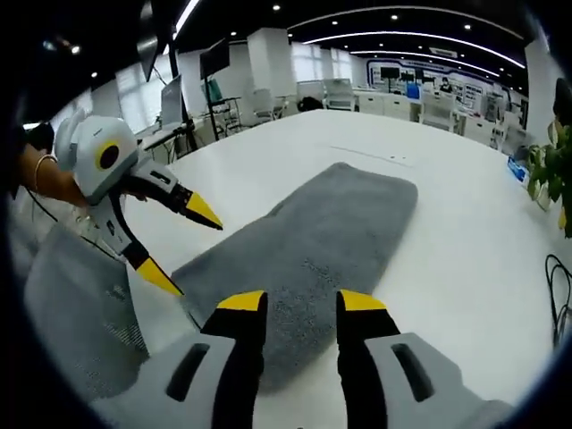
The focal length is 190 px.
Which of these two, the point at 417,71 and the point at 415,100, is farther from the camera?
the point at 417,71

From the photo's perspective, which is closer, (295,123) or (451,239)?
(451,239)

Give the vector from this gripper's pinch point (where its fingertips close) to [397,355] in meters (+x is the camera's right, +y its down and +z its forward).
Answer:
(0.026, -0.002, -0.082)

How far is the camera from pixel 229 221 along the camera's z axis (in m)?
0.296

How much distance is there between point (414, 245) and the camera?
0.210 meters

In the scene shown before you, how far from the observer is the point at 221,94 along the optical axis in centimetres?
156.4

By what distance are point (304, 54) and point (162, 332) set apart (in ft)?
20.428

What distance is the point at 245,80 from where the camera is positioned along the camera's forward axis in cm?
405.2

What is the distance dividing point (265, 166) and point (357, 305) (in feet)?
1.327

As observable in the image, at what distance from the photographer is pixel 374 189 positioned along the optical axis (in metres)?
0.318

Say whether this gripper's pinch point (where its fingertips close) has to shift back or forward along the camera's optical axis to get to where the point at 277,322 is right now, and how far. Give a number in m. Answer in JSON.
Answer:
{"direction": "forward", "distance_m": 0.030}

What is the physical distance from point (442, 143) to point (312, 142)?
494 millimetres

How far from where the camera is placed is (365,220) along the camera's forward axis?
261mm

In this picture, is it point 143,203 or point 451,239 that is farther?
point 143,203

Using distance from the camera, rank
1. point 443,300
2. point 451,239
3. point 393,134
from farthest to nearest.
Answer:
1. point 393,134
2. point 451,239
3. point 443,300

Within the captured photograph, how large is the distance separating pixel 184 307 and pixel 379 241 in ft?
0.844

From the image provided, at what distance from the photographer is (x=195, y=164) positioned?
0.561 m

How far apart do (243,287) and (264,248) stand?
0.063 meters

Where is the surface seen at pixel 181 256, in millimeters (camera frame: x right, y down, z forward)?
(-172, 72, 242)

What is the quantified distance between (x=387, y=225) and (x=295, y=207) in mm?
143

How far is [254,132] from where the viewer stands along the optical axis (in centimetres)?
76.2

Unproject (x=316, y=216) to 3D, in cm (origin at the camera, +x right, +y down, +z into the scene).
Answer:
(3.1, 1.2, 27.9)

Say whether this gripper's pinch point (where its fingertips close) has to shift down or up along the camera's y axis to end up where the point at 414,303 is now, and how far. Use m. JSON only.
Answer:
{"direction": "down", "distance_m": 0.044}

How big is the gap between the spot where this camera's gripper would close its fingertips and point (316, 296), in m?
0.064

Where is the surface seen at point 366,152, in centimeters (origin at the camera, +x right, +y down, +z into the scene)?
(18.6, -14.7, 46.0)

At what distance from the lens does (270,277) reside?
204mm

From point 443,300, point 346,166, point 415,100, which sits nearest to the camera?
point 443,300
